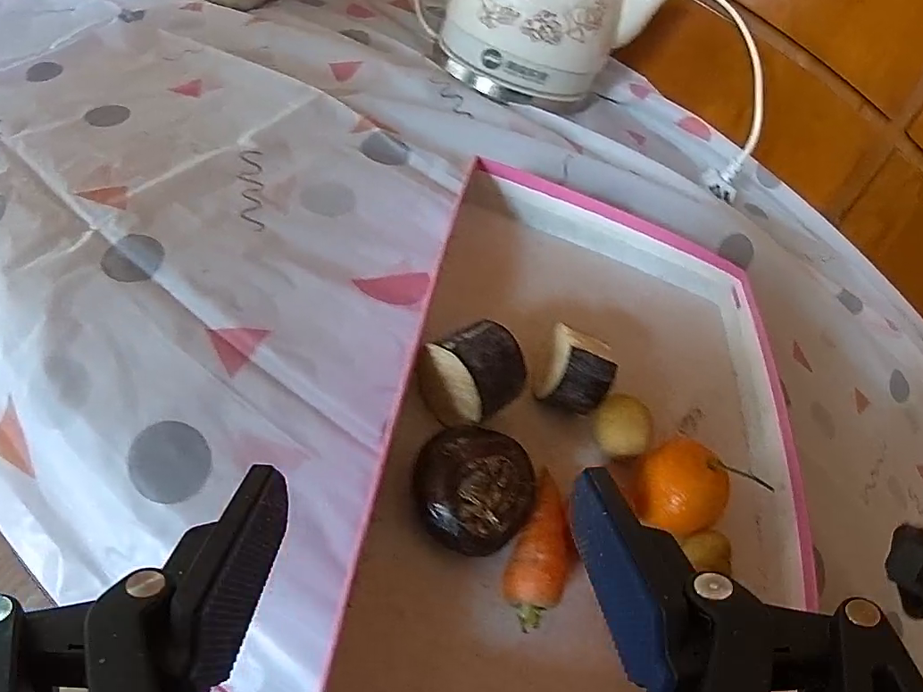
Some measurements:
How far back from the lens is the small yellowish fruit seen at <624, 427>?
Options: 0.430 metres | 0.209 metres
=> 0.209 metres
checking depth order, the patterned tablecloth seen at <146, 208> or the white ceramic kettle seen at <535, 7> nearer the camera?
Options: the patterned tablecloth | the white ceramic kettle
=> the patterned tablecloth
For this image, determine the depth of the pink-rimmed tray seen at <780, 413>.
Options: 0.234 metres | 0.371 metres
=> 0.234 metres
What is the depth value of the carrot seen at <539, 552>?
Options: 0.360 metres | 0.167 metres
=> 0.167 metres
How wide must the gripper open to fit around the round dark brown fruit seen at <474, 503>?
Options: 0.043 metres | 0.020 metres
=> 0.043 metres
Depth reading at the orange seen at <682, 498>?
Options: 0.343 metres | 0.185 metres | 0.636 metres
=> 0.185 metres
